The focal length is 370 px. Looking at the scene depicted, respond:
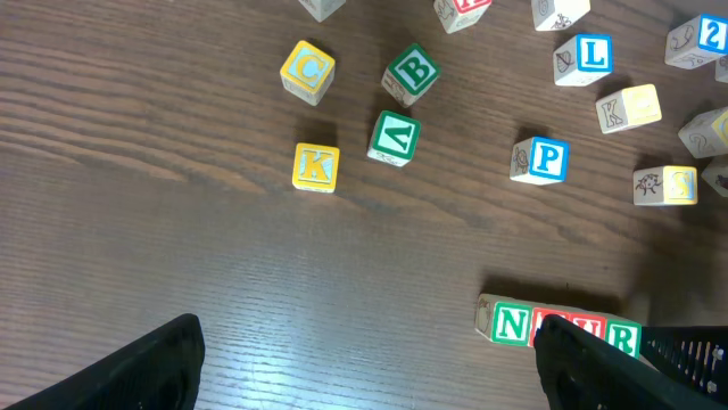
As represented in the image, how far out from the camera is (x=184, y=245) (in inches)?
10.80

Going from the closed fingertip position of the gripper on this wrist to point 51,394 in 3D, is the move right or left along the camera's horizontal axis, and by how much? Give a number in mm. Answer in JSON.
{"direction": "left", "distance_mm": 49}

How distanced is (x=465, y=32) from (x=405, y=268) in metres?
0.201

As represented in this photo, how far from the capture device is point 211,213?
0.277 metres

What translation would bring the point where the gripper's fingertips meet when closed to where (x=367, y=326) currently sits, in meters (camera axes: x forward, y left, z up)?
(0.192, -0.002, -0.060)

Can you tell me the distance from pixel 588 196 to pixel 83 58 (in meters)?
0.415

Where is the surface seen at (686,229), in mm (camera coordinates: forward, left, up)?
(323, -283, -21)

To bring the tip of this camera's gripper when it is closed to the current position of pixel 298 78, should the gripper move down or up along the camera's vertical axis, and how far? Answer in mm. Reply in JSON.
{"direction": "up", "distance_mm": 124}

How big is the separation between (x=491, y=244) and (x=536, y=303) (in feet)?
0.182

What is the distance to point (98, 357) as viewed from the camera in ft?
0.867

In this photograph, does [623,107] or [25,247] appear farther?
[623,107]

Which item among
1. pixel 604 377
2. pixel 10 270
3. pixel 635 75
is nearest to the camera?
pixel 604 377

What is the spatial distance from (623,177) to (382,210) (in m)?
0.214

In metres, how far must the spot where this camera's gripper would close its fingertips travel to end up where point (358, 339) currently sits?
0.204

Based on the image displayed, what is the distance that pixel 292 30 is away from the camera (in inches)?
11.43

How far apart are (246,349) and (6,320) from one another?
0.547 feet

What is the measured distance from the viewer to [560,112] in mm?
314

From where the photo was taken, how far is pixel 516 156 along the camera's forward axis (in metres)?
0.297

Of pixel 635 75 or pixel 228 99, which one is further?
pixel 635 75

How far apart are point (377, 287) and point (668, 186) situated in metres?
0.244

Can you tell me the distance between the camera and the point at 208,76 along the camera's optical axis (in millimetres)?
281

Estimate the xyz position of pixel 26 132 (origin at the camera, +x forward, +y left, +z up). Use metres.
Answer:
(0.265, 0.246, 0.053)

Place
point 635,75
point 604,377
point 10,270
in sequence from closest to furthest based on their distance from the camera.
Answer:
point 604,377 → point 10,270 → point 635,75

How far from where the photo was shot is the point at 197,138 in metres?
0.279

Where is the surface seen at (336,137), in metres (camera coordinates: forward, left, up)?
(0.291, 0.024, 0.054)

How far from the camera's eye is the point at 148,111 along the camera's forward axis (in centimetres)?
27.5
